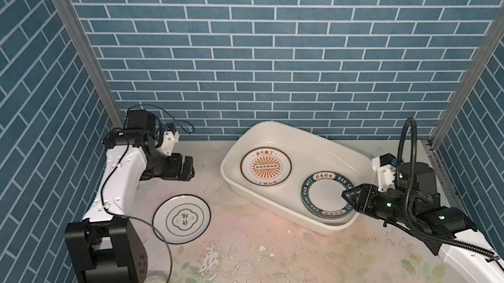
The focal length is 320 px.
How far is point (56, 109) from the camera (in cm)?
85.3
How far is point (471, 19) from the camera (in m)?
0.912
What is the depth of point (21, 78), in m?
0.732
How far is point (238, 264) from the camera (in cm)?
92.4
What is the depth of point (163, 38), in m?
0.947
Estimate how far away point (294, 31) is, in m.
0.933
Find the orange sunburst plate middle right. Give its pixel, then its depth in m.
(263, 166), 1.137 m
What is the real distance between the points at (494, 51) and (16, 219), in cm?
133.7
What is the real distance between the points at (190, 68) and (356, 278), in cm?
81.2
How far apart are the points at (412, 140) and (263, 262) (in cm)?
55.0
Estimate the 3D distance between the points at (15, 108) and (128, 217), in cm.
45.9
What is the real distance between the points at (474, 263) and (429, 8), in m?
0.722
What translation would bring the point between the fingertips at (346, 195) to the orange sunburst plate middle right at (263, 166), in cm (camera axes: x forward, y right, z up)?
34.1, -21.4, 7.5
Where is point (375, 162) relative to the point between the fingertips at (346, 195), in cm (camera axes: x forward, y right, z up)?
-5.2, 5.4, 8.1
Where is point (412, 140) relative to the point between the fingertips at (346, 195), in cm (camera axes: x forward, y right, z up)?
-22.3, 6.4, 11.5
